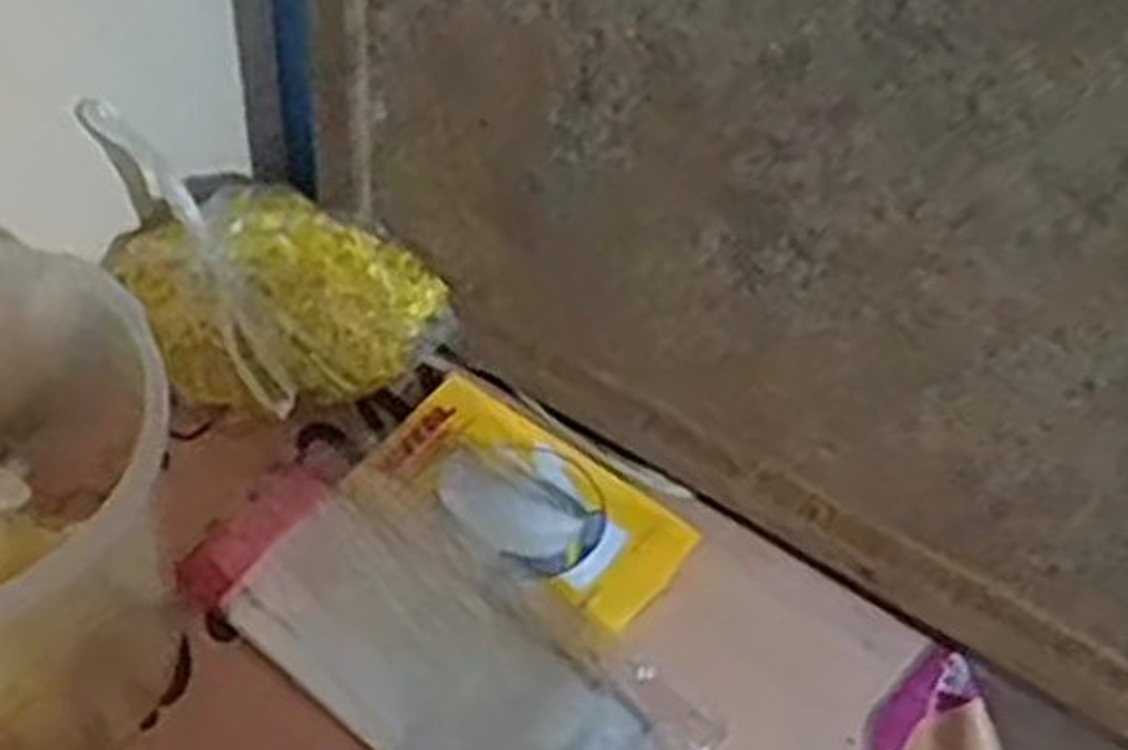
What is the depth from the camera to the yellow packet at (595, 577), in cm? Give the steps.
Edges: (413, 408), (667, 586)
True span across the view ≈ 20.3 cm
Apparent span = √((667 - 413)² + (586 - 408)²) = 310 px
Focal length ≈ 1450 px
Distance = focal length · true span / apparent span = 1450 · 20.3 / 310 = 95.0 cm
